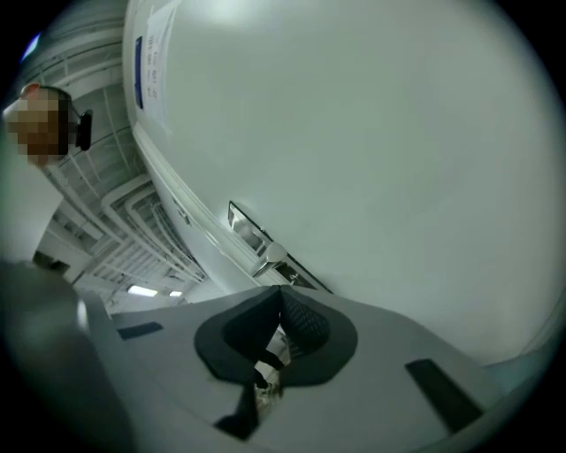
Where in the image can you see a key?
(268, 371)

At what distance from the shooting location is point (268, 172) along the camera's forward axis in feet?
0.615

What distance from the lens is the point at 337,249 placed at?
7.95 inches

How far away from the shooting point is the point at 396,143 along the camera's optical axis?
0.285 feet

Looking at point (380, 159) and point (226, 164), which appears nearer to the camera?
point (380, 159)

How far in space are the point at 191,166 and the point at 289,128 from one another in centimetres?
31.5

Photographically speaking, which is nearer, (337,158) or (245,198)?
(337,158)

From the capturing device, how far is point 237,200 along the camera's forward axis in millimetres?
273

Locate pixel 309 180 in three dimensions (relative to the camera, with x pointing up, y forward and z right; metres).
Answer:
(0.052, 0.161, 0.033)

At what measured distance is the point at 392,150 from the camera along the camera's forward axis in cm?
9.3

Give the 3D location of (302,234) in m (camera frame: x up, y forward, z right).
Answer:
(-0.020, 0.224, 0.034)

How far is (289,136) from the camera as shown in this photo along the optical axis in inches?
5.46

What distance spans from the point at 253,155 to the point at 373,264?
243 millimetres

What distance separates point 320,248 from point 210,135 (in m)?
0.284

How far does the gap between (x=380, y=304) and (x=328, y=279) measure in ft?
0.420

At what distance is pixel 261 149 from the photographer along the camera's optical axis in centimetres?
16.9

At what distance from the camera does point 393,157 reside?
0.096m

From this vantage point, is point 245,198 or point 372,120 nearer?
point 372,120
